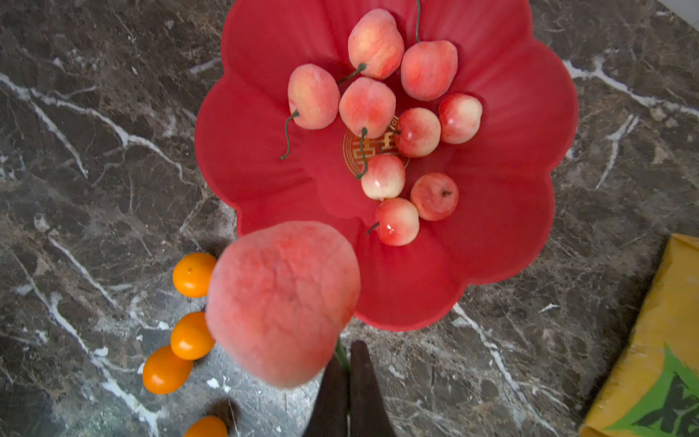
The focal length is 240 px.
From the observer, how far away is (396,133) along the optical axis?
19.3 centimetres

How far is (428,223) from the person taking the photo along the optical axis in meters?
0.203

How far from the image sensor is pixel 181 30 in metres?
0.220

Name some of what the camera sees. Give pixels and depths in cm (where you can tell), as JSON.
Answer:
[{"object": "red flower-shaped fruit bowl", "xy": [491, 234], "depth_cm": 17.5}, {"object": "yellow-green snack bag", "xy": [658, 340]}]

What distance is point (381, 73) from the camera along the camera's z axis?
0.620 ft

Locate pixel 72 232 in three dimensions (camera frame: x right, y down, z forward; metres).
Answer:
(-0.245, 0.013, 0.217)

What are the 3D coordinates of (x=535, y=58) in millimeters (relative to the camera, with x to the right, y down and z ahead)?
(129, -102, 168)

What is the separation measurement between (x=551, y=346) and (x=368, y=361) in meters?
0.221

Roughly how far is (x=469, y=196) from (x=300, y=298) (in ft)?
0.584

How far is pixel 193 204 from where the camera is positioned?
8.53 inches

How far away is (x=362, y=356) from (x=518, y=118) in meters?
0.193

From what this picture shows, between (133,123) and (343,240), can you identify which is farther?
(133,123)

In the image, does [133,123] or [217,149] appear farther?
[133,123]

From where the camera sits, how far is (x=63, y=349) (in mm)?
215

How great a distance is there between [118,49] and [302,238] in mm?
289

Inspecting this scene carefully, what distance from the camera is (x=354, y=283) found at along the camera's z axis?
67 mm

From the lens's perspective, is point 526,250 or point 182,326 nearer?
point 526,250

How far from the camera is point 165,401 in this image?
0.701 feet
